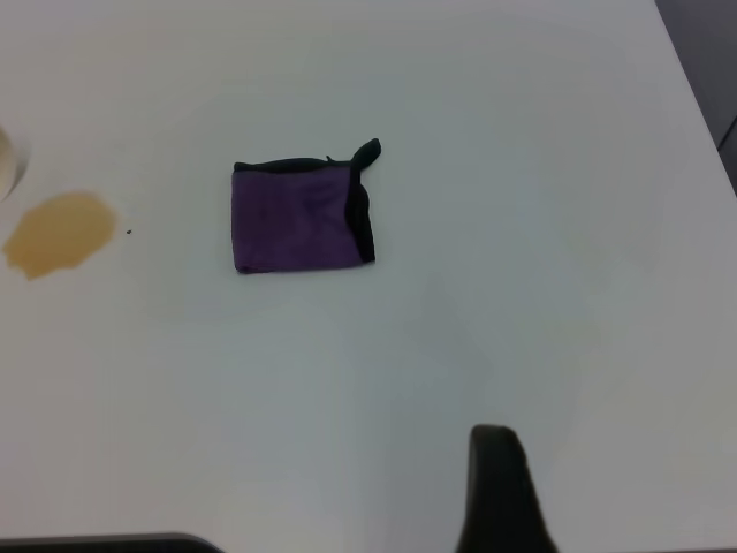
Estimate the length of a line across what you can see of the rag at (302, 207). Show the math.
Physical size ≈ 11.4 cm
Edges: (230, 212), (368, 203)
Size in the image = √((368 - 230)² + (212 - 203)²) = 138 px
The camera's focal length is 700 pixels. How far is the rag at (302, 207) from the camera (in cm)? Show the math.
Depth = focal length · physical size / size in the image = 700 · 11.4 / 138 = 57.8 cm
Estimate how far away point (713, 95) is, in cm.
82.5
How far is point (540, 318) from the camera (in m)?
0.53
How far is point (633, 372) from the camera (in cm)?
50.2
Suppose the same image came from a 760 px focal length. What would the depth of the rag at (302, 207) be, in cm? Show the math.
Depth = focal length · physical size / size in the image = 760 · 11.4 / 138 = 62.8 cm
